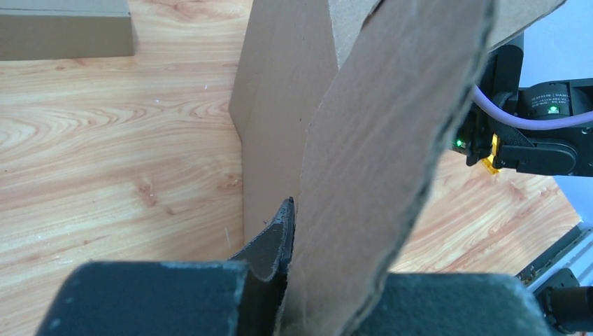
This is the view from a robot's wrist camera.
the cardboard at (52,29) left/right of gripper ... left
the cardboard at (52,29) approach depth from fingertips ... 219 mm
